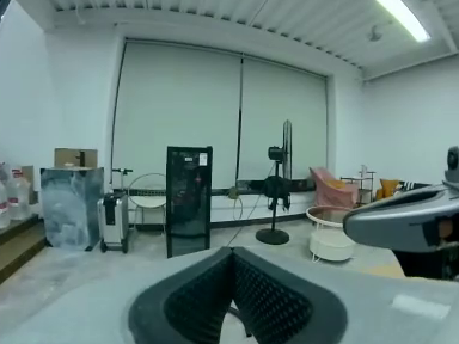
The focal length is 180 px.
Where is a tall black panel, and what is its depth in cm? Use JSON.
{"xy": [189, 198], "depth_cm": 152.9}
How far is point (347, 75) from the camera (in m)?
3.136
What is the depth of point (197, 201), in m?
1.549
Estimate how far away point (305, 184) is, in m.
3.187
